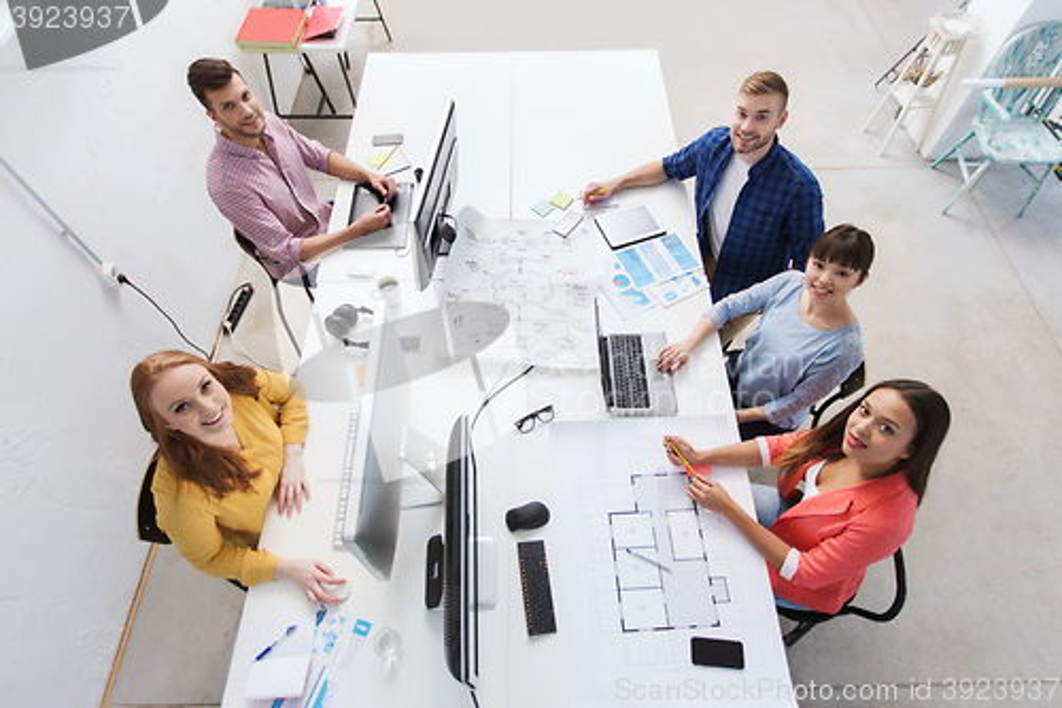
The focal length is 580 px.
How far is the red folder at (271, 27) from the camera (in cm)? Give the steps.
Edges: (238, 30), (303, 30)
Real span across the view ≈ 36.5 cm
Apparent span = 303 − 238 = 65 px
Distance = focal length × real span / apparent span = 580 × 36.5 / 65 = 325.7 cm
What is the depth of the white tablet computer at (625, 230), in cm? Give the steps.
Edges: (594, 217), (666, 232)
Real span across the view ≈ 29.6 cm
Apparent span = √((666 − 594)² + (232 − 217)²) = 74 px
Distance = focal length × real span / apparent span = 580 × 29.6 / 74 = 232.0 cm
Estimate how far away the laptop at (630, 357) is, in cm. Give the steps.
Edges: (596, 299), (610, 414)
Real span across the view ≈ 38.8 cm
Apparent span = √((610 − 596)² + (414 − 299)²) = 116 px
Distance = focal length × real span / apparent span = 580 × 38.8 / 116 = 194.0 cm
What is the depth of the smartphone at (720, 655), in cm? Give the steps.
Edges: (690, 650), (744, 655)
Real span across the view ≈ 13.8 cm
Apparent span = √((744 − 690)² + (655 − 650)²) = 54 px
Distance = focal length × real span / apparent span = 580 × 13.8 / 54 = 148.2 cm
